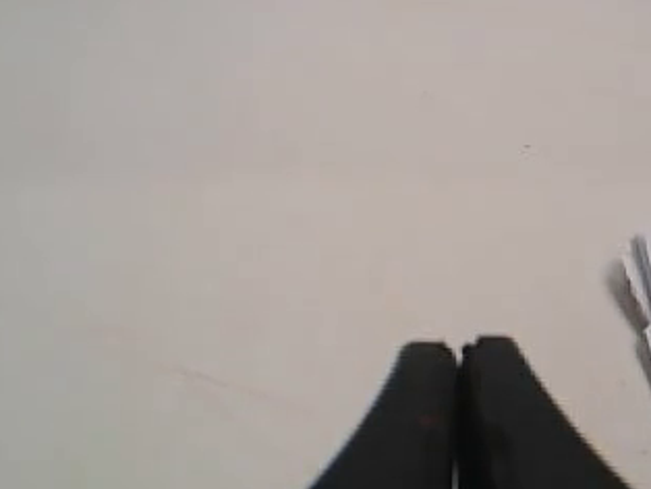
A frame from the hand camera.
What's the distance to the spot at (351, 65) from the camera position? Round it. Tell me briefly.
The camera is 58 cm from the spot at (351, 65).
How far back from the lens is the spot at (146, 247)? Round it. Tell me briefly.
I'd say 44 cm.
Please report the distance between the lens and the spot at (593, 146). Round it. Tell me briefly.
I'd estimate 50 cm.
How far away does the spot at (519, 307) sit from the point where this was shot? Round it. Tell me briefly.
It's roughly 41 cm from the lens.
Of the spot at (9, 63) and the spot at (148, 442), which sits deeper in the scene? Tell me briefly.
The spot at (9, 63) is the more distant one.
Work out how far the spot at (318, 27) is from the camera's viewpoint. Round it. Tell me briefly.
Somewhere near 62 cm.
